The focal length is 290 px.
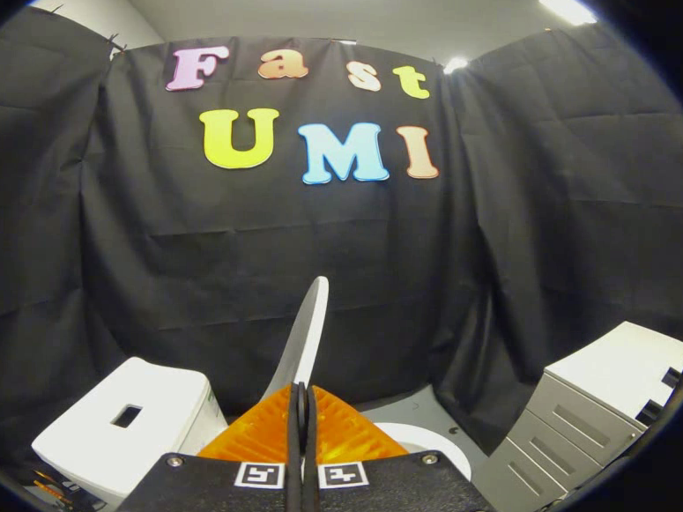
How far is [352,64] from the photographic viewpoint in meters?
1.215

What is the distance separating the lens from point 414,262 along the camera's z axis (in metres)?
1.252

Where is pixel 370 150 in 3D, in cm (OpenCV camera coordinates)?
(13.8, -53.7, 120.3)

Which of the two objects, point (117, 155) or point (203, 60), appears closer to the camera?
point (117, 155)

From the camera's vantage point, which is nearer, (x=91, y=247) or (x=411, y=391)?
(x=91, y=247)

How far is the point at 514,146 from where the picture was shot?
1070 millimetres

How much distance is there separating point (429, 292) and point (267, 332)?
2.465ft

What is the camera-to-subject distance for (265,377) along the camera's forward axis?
1049 millimetres

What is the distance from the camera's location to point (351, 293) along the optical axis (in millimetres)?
1155

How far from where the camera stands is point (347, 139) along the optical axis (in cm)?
117.7

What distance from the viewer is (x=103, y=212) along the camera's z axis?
2.650ft

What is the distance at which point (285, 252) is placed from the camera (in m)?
1.082

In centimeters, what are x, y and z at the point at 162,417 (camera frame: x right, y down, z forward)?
(-24.0, 25.6, 28.1)

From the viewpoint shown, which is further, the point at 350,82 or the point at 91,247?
the point at 350,82

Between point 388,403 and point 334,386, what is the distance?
0.283 metres

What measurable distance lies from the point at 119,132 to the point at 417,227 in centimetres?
138.2

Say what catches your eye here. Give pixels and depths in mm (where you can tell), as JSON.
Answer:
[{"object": "grey drawer cabinet", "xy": [582, 418]}, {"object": "white tank", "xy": [123, 439], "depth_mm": 201}, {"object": "toilet lid", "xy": [308, 326]}]

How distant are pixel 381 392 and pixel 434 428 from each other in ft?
1.137
